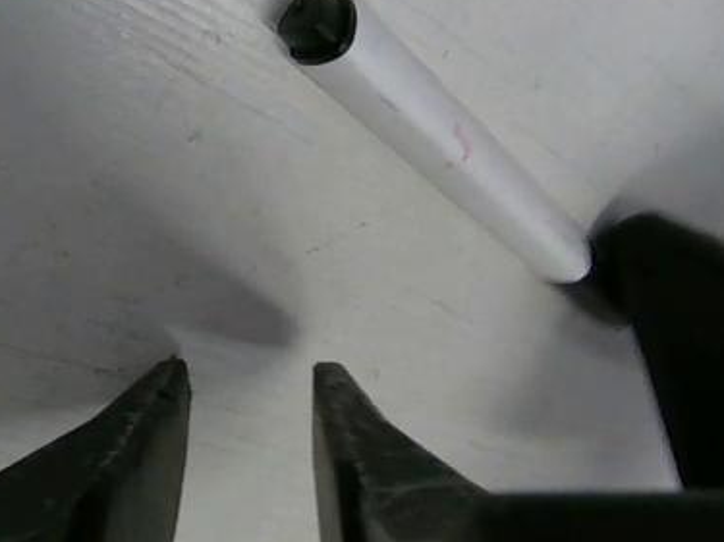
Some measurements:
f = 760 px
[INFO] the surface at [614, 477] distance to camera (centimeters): 26.1
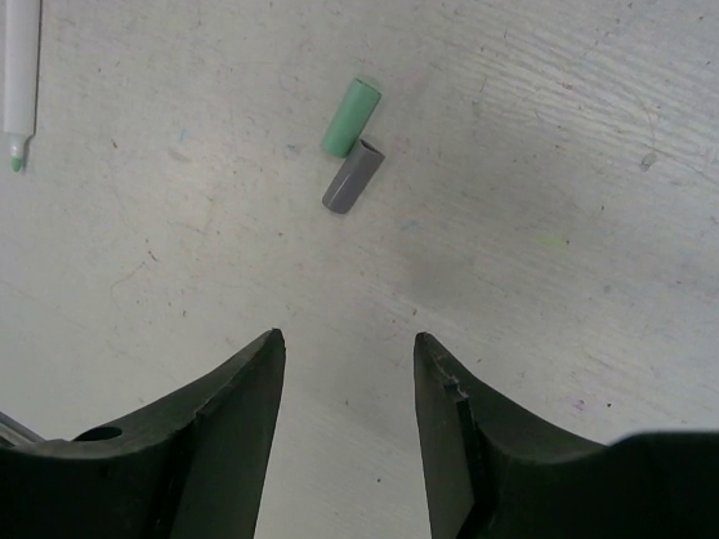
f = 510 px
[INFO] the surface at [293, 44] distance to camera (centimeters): 21.2
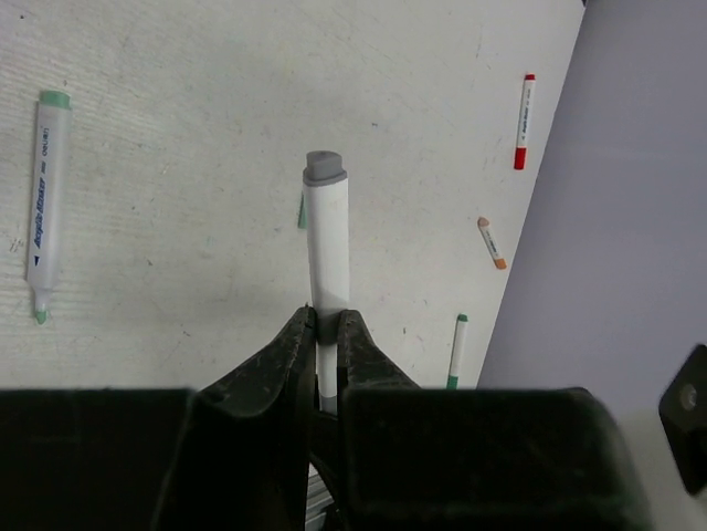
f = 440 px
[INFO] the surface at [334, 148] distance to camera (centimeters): 34.4
